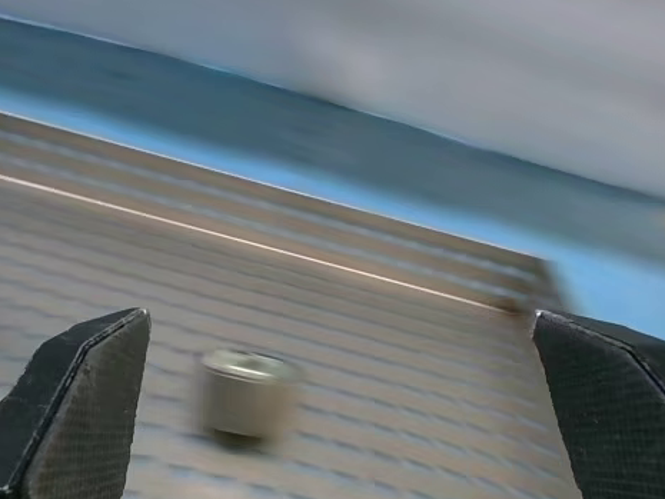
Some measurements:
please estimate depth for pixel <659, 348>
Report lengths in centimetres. around 8.1 cm
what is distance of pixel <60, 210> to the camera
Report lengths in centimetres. around 31.2 cm
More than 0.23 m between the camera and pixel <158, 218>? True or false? true
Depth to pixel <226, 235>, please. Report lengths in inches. around 13.4 in
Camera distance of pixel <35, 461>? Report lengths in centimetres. around 5.7 cm
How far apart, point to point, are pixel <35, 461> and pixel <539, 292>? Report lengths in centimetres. around 34.0 cm
